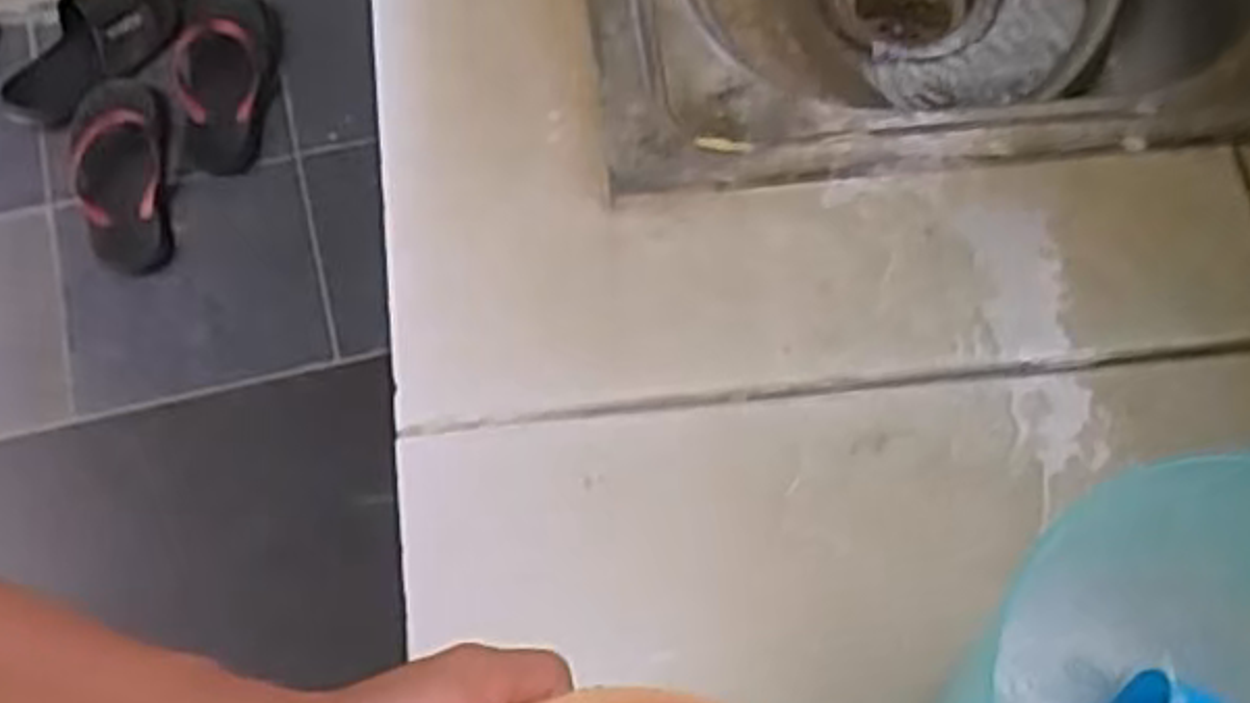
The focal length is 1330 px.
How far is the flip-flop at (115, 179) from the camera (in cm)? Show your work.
Opposite edges: (126, 81), (129, 278)
True size ≈ 23.2 cm
Size in pixels = √((129 - 126)² + (278 - 81)²) = 197 px
Depth = focal length × true size / size in pixels = 1330 × 23.2 / 197 = 156.6 cm
